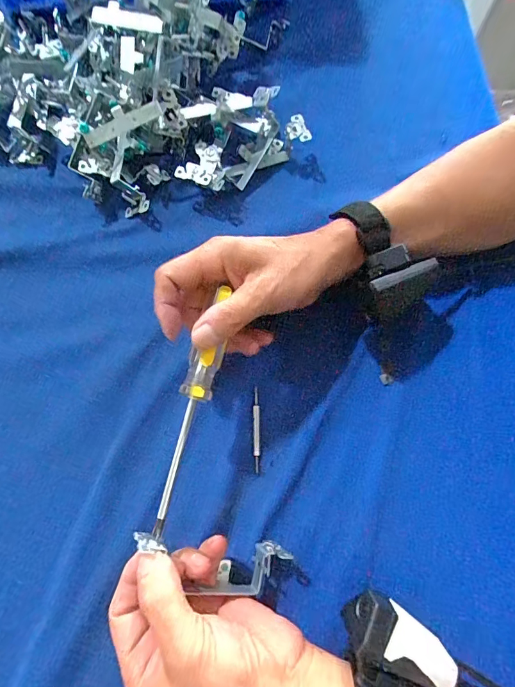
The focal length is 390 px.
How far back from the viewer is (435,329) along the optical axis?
1.170ft

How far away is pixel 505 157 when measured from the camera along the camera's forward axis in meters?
0.314

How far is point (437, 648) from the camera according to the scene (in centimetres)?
24.2

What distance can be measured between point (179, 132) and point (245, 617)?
40.1cm

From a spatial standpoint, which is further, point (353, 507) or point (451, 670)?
point (353, 507)

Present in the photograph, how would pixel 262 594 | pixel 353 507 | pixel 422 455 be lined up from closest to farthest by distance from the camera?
pixel 262 594 < pixel 353 507 < pixel 422 455

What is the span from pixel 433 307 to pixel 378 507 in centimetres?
18.1

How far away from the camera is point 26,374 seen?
1.218 ft

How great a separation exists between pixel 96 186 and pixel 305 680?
15.98 inches

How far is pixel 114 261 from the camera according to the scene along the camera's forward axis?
1.224 ft

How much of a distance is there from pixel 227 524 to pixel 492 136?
378 mm

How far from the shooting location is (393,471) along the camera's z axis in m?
0.351

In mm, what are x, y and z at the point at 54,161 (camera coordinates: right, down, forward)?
(-199, -178, 382)

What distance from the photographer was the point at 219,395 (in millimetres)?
322

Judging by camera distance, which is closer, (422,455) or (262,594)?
(262,594)

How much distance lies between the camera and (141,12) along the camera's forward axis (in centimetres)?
36.1

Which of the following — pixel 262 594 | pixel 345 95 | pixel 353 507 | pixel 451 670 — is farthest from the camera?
pixel 345 95

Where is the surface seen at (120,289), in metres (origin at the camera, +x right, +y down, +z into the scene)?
(-0.132, -0.052, 0.378)

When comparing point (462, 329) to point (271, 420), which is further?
point (462, 329)

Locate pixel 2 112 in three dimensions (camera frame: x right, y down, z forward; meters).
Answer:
(-0.255, -0.230, 0.389)

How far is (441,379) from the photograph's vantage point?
0.371 m

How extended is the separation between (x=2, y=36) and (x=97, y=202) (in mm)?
197

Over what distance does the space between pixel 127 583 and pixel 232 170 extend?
0.359 metres
